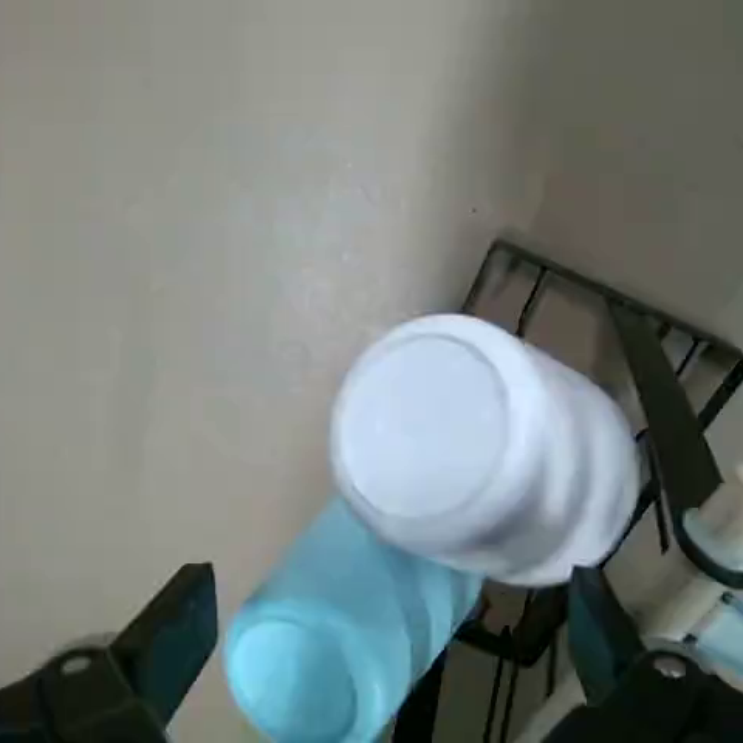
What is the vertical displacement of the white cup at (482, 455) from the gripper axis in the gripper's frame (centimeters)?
up: 3.0
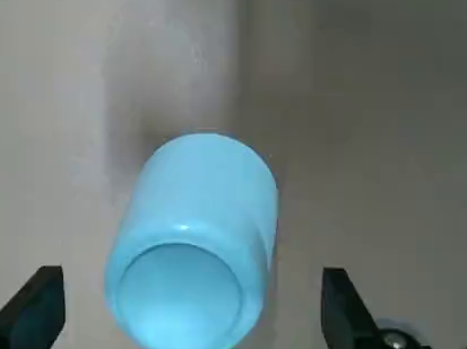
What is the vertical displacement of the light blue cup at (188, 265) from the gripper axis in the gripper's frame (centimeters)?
up: 1.0
